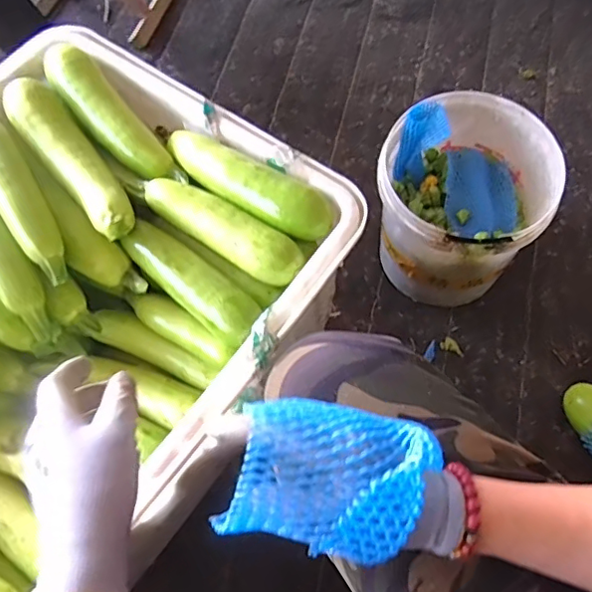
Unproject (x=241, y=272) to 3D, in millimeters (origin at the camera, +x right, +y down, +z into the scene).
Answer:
(-61, -26, 649)

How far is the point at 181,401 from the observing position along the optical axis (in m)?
0.660

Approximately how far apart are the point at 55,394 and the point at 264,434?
166 mm

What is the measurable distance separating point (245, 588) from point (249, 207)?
1.724ft

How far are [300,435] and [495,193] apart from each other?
0.673 meters

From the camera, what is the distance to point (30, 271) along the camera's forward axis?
2.122 feet

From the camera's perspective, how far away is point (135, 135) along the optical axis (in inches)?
27.75

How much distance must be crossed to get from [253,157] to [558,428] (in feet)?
2.054

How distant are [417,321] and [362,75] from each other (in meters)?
0.581

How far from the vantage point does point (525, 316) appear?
93.4 cm

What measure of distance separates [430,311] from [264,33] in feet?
2.473

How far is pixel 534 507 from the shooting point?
1.144 feet

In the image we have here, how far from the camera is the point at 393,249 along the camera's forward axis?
34.67 inches

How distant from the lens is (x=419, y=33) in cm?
127.5

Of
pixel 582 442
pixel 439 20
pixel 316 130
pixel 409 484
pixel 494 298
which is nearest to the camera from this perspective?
pixel 409 484

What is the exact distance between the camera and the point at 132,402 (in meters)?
0.405

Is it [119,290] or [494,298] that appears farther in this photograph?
[494,298]

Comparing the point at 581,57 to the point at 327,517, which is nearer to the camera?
the point at 327,517

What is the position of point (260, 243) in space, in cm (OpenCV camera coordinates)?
(-3.7, -5.6, 61.6)

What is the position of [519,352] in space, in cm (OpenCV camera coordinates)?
(37.9, 9.6, 90.4)

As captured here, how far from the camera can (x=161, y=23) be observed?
1.329 meters

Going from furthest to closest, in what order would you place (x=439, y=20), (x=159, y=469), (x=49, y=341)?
(x=439, y=20) → (x=49, y=341) → (x=159, y=469)
